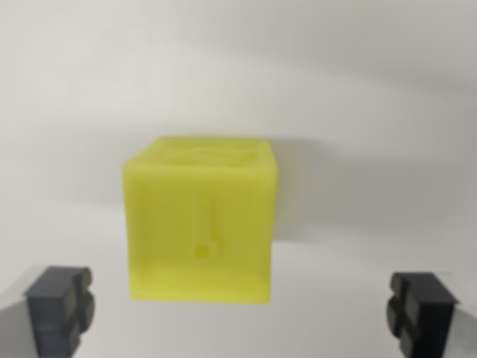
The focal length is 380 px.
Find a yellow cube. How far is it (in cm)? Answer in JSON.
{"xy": [199, 194], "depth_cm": 13.5}
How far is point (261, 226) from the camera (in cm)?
13.8
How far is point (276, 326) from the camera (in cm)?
20.9
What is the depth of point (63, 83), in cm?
17.3
